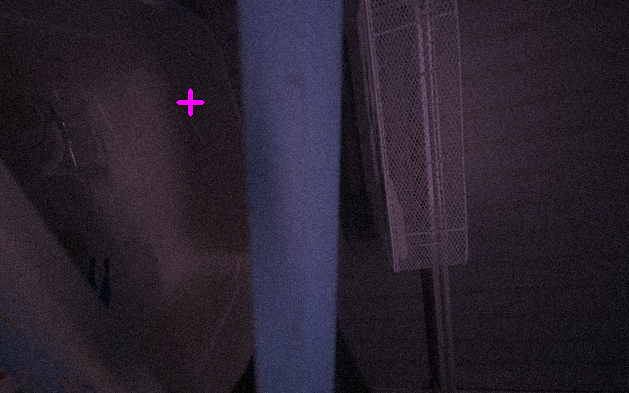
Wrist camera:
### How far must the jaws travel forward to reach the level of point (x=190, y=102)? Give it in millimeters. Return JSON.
{"value_mm": 238}

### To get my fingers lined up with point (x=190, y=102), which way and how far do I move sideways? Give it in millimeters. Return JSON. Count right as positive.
{"right_mm": -139}

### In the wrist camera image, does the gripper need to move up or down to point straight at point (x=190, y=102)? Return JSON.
{"value": "up"}

